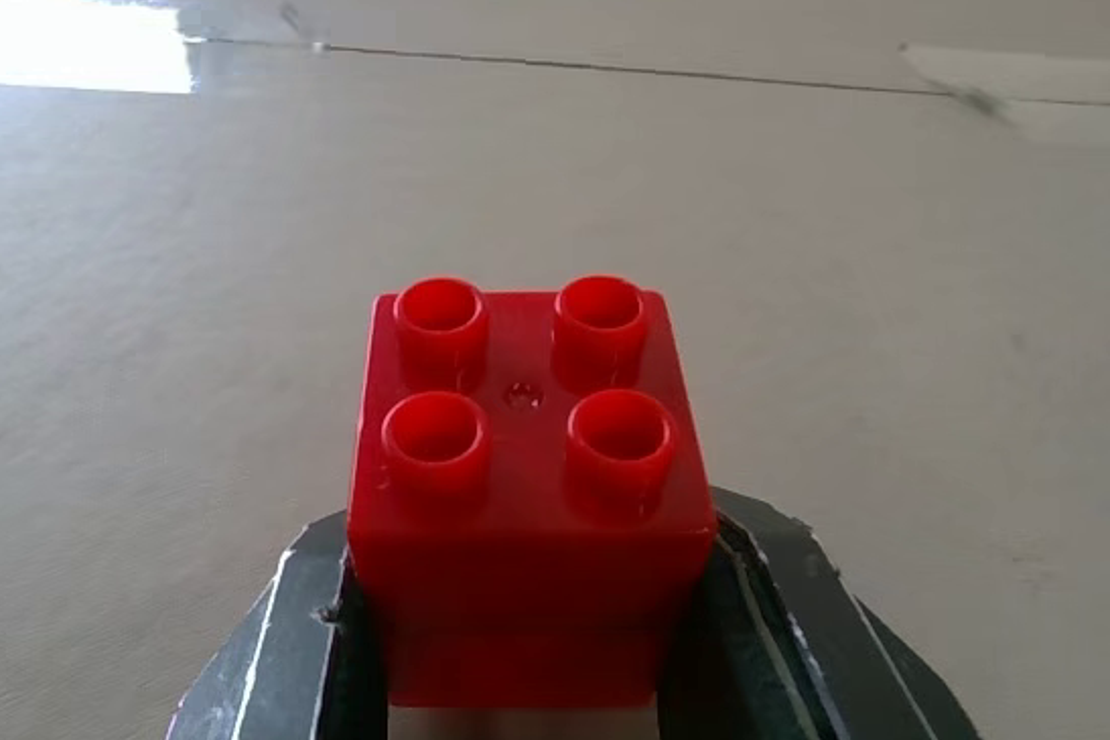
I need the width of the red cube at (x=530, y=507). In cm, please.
3.1 centimeters
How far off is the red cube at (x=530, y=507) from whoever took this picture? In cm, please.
6.8 centimeters
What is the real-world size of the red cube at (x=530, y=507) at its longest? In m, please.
0.044 meters
